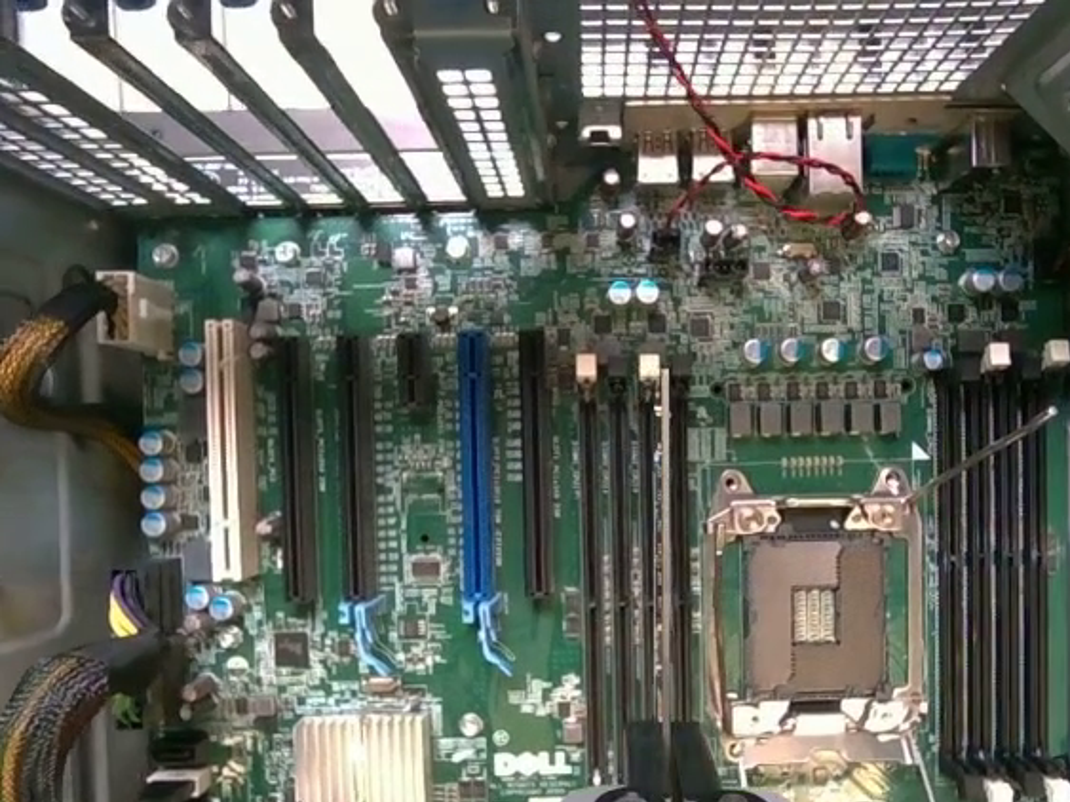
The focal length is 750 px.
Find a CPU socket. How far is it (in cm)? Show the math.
Position in the image: (818, 620)
Edge pixels: (811, 497), (816, 752)
Size in the image = √((816 − 811)² + (752 − 497)²) = 255 px
True size ≈ 8.7 cm
Depth = focal length × true size / size in the image = 750 × 8.7 / 255 = 25.6 cm
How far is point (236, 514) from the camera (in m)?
0.24
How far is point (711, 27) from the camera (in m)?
0.18
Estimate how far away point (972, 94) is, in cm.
22.2
